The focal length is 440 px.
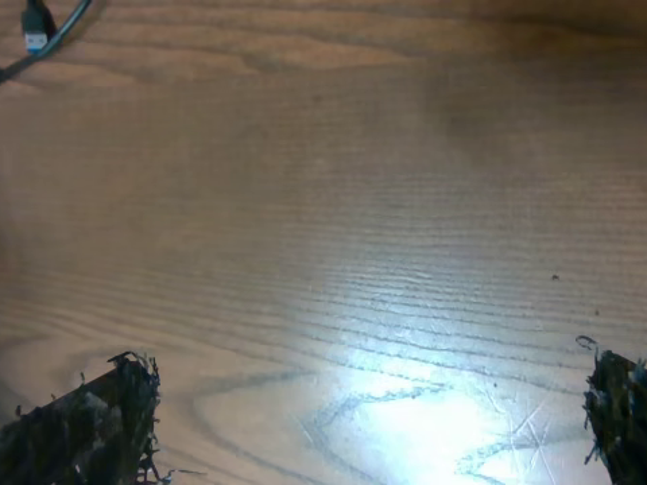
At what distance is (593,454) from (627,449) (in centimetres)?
17.6

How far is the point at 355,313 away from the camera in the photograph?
25.7 cm

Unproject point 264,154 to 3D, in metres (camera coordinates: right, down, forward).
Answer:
(-0.035, -0.053, 0.267)

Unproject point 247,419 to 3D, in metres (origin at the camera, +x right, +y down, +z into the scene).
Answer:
(-0.050, 0.118, 0.295)

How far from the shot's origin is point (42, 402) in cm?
36.6

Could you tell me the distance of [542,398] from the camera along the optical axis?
223mm

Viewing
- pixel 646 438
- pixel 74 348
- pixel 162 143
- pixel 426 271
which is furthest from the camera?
pixel 74 348

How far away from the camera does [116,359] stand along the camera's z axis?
332 mm

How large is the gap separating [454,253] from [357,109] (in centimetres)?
9.6

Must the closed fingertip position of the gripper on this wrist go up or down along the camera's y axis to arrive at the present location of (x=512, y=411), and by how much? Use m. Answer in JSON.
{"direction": "down", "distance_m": 0.058}

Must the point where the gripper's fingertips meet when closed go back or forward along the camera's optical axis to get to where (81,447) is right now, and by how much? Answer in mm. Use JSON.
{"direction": "back", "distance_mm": 18}

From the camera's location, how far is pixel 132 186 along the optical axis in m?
0.307

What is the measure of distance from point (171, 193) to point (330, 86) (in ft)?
0.417

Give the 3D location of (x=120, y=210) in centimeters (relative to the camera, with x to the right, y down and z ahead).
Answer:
(-13.9, -2.2, 31.4)

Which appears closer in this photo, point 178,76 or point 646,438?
point 646,438

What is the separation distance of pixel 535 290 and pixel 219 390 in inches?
8.32

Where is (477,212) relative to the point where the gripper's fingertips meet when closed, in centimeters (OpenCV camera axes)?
(7.4, -5.0, 13.0)

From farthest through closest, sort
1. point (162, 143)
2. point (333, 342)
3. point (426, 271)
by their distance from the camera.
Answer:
point (162, 143)
point (333, 342)
point (426, 271)

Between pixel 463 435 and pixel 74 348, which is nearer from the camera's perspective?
pixel 463 435

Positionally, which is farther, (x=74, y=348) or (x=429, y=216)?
(x=74, y=348)

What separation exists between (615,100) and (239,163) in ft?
0.679

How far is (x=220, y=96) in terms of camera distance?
0.274 metres

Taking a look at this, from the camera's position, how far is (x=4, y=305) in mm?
369

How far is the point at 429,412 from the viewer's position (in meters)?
0.247

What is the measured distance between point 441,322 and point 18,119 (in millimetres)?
335

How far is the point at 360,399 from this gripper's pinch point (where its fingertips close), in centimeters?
17.9

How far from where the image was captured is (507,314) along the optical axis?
225 mm
